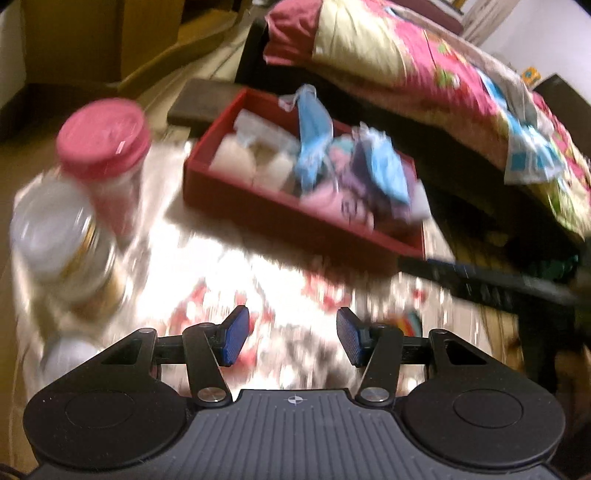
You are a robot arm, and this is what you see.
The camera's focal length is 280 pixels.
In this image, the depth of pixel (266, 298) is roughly 28 centimetres.
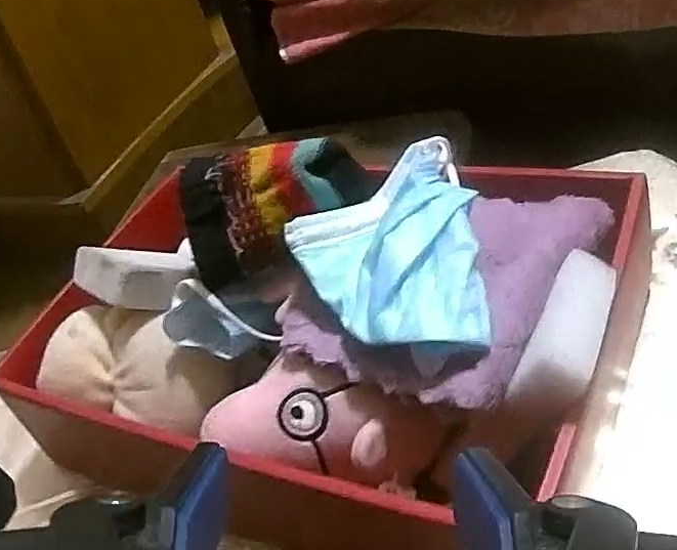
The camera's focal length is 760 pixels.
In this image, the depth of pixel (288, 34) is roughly 56 centimetres.
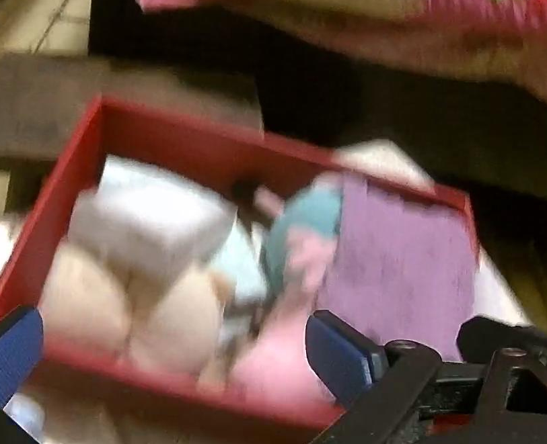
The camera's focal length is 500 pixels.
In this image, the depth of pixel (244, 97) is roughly 48 centimetres.
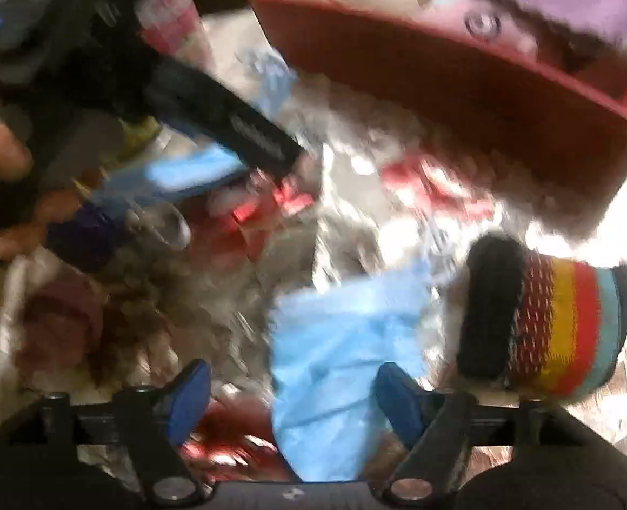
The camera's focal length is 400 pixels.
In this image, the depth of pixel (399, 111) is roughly 25 centimetres.
